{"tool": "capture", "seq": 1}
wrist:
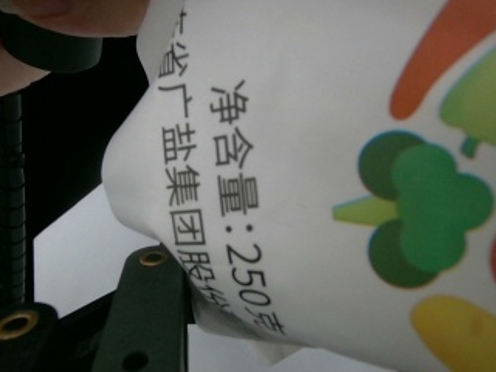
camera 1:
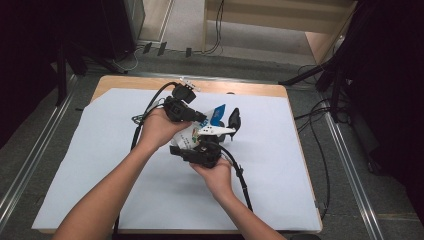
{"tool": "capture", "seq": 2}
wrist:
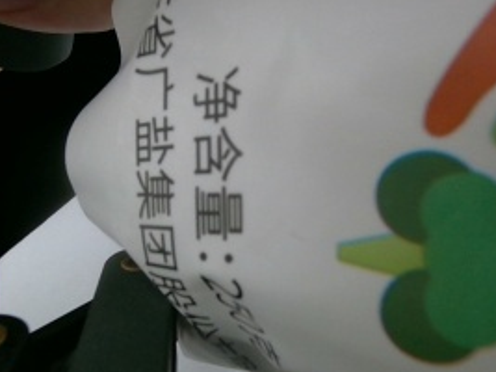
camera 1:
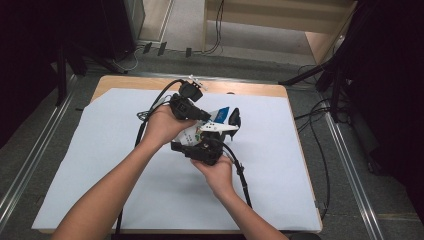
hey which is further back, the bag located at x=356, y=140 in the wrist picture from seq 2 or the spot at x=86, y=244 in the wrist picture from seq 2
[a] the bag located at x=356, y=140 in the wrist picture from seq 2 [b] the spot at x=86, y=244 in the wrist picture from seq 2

[b] the spot at x=86, y=244 in the wrist picture from seq 2

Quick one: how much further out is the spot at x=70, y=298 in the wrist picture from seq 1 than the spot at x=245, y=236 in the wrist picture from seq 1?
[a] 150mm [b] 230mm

[b] 230mm

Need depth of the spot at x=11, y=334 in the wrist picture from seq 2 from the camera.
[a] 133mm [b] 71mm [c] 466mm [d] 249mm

[b] 71mm

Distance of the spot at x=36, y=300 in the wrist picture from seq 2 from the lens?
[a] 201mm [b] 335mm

[b] 335mm

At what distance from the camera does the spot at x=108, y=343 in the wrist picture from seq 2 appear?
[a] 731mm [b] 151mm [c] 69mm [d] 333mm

[c] 69mm

